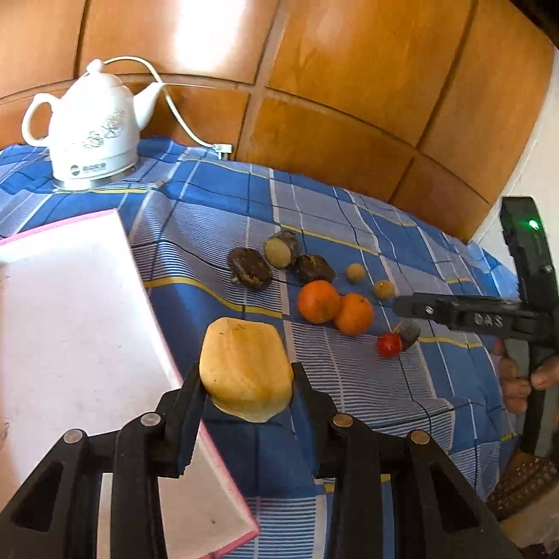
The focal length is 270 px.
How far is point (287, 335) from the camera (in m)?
0.23
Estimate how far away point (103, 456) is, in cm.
6.0
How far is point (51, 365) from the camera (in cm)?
15.6
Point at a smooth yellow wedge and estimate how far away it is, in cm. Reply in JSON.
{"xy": [247, 369], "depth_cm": 10.0}
